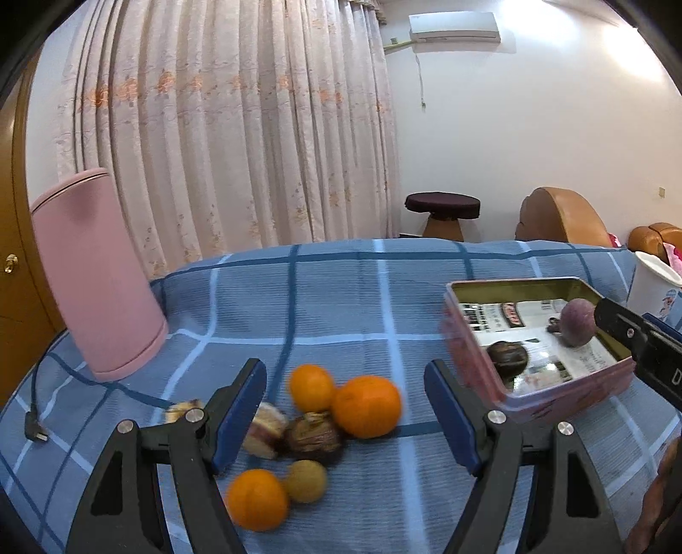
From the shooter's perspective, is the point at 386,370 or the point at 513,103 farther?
the point at 513,103

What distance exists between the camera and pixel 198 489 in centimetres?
4.2

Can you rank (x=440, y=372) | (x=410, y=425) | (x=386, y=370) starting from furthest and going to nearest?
(x=386, y=370), (x=410, y=425), (x=440, y=372)

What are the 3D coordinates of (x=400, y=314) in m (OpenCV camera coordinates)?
(0.061, 0.022, 0.277)

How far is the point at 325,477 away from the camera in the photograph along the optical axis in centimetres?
12.4

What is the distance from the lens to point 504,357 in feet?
0.57

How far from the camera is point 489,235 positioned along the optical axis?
2211mm

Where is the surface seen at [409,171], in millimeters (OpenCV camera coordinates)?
(634, -1167, 2273)

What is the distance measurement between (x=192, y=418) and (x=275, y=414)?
0.307 feet

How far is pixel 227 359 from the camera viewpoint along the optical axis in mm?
240

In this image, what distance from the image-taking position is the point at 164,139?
0.64 metres

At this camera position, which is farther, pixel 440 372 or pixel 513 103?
pixel 513 103

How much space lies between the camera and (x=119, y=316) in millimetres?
207

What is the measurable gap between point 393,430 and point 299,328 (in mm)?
149

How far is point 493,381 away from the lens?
13.8 cm

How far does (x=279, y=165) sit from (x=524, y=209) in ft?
5.51

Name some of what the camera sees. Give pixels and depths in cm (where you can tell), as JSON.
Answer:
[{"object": "tan round fruit", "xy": [305, 482], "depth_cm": 11.7}, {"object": "dark brown fruit", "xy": [313, 437], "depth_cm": 14.4}, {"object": "pale cut fruit", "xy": [267, 428], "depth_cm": 14.3}, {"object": "purple fruit", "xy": [578, 323]}, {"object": "pink tin box", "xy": [559, 396]}, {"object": "pink cylindrical appliance", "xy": [96, 273]}]

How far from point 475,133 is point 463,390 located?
2513mm
